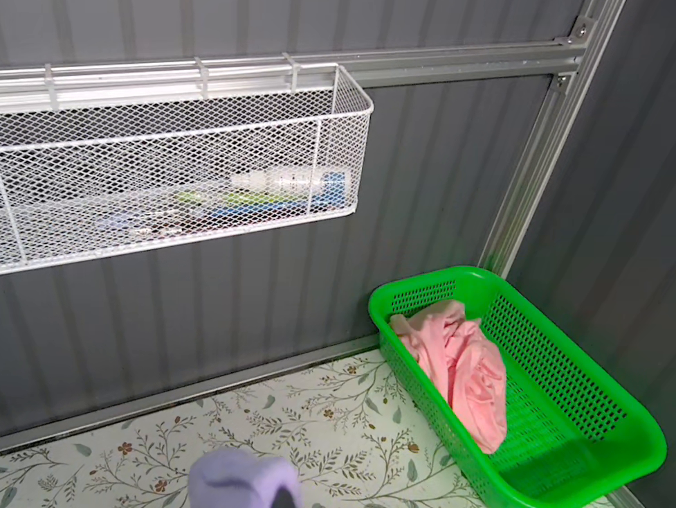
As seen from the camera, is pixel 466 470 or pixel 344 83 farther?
pixel 466 470

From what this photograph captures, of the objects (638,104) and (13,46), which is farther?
(638,104)

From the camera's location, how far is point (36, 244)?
1.156 ft

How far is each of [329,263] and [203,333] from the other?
0.217 metres

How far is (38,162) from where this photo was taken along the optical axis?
0.318m

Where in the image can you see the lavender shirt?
(230, 476)

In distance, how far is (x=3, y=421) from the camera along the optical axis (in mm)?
596

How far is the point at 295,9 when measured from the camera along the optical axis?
1.582 ft

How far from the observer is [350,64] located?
20.93 inches

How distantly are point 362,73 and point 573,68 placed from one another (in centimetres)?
33.0

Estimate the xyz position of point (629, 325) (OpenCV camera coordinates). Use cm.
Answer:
(39.4, 9.2, 72.3)

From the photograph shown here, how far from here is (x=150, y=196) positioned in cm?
38.8

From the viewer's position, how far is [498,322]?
87.5 centimetres

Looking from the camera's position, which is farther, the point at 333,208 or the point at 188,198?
the point at 333,208

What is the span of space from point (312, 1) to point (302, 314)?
0.441 meters

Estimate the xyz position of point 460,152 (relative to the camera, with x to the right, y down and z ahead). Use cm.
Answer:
(17.1, -13.9, 72.2)

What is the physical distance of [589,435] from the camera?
0.751 metres

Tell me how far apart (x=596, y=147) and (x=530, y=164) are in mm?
96
